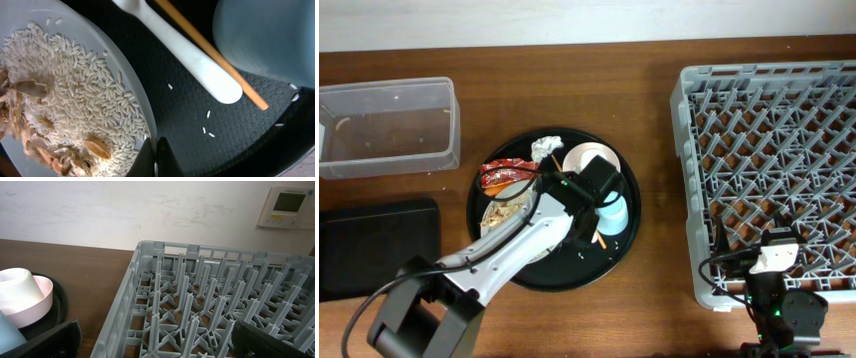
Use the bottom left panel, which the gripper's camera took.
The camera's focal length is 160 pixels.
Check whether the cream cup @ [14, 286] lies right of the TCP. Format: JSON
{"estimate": false}

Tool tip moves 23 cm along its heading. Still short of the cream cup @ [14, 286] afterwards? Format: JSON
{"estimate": false}

